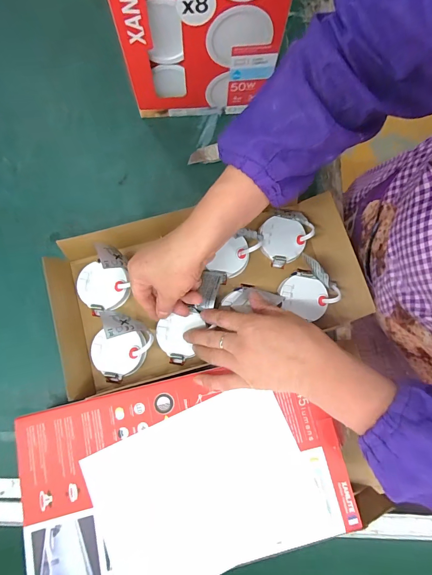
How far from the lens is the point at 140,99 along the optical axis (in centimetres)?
43.7

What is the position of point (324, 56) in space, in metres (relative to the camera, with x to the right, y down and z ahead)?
(0.078, -0.167, 0.230)

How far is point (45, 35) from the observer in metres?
0.498

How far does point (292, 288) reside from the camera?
0.396 m

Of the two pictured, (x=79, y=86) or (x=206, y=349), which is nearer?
(x=206, y=349)

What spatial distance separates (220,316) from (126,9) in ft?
1.047

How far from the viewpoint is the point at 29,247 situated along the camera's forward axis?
425 mm

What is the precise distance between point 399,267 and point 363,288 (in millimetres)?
81

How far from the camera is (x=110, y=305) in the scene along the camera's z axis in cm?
38.7

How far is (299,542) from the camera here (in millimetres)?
311

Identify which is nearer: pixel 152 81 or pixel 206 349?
pixel 206 349

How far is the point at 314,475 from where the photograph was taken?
32.9cm

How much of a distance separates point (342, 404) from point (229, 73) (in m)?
0.400

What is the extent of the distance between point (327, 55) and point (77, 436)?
39.8 cm

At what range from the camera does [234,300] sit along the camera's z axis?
38.5 cm

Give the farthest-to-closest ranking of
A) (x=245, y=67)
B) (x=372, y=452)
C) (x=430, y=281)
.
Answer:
(x=245, y=67), (x=430, y=281), (x=372, y=452)

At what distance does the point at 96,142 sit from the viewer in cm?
47.1

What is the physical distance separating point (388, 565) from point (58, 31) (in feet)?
3.666

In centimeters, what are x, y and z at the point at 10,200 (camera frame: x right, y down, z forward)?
(-27.8, -11.8, 43.3)

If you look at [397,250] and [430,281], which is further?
[397,250]

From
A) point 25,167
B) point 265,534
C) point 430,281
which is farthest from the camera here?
point 25,167

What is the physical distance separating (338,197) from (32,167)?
1.430 feet

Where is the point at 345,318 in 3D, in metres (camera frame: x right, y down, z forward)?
(0.164, 0.039, 0.406)
